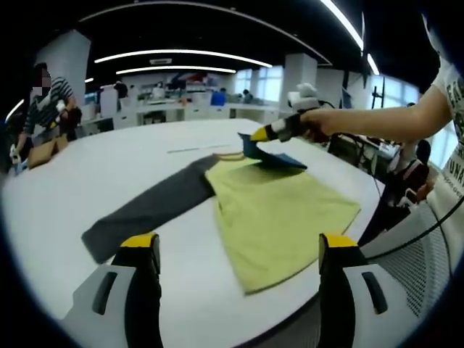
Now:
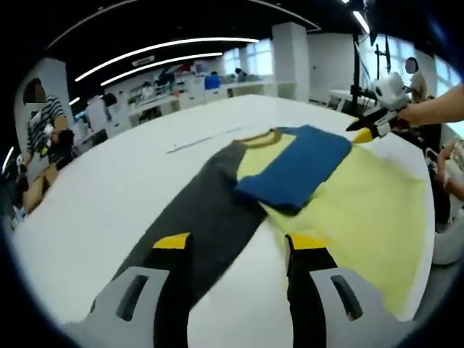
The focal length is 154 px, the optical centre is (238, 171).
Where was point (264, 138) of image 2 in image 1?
[236, 156]
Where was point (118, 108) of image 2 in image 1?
[128, 102]
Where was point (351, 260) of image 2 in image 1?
[255, 228]
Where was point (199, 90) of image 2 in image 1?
[205, 105]
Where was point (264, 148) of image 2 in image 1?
[233, 162]
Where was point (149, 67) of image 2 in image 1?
[165, 68]
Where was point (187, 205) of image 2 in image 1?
[173, 183]
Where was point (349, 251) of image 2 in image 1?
[257, 223]
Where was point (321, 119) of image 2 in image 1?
[291, 149]
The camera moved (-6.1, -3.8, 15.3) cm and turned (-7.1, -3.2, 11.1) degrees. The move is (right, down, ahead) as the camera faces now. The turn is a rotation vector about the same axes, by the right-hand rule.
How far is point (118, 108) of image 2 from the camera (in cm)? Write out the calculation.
In image 1: (128, 102)
Lens distortion: too large to triangulate
Estimated depth ≈ 154.6 cm
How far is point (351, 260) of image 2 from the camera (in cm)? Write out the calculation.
In image 1: (255, 228)
Lens distortion: too large to triangulate
Estimated depth ≈ 11.1 cm
